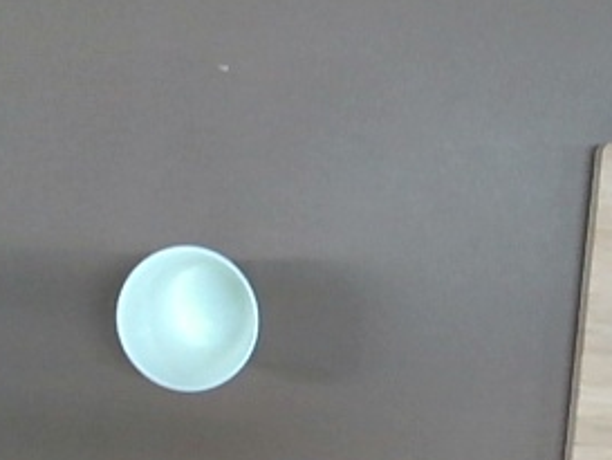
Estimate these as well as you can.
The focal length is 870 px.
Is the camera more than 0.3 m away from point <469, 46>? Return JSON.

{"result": true}

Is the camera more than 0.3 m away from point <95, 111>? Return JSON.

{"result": true}

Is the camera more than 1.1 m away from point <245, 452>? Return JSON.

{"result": false}

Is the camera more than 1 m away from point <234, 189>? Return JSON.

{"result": false}

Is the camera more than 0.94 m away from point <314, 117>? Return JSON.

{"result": false}

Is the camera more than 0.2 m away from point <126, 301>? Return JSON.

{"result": true}

